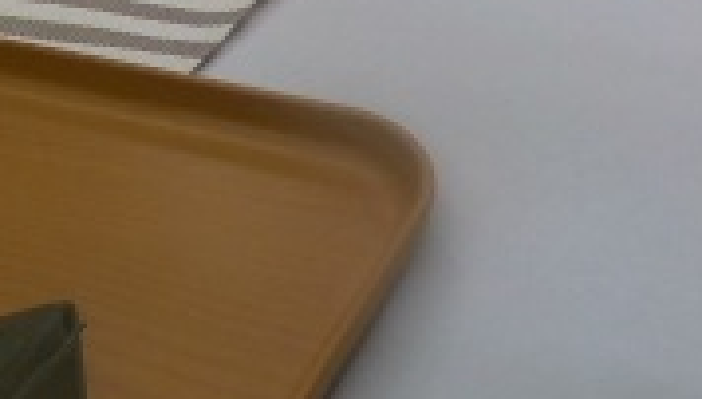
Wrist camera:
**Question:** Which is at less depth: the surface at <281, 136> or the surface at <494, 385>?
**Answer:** surface at <494, 385>

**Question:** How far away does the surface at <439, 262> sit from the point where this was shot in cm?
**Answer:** 20.2

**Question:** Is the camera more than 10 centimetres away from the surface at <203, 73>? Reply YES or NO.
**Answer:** YES

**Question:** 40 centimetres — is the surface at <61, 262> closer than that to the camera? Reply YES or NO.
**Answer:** YES

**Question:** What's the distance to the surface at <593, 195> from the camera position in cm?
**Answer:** 21.8

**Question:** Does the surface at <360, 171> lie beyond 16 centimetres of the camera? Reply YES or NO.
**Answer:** YES

